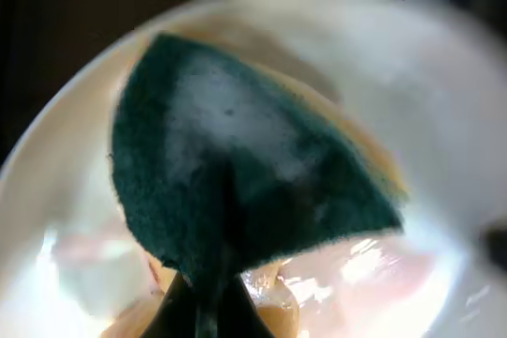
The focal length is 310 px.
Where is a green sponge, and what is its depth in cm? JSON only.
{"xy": [245, 187], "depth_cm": 8.9}
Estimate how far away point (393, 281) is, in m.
0.12
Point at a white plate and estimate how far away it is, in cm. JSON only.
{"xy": [408, 69], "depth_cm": 10.3}
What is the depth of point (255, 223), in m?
0.09
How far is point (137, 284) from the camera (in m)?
0.11
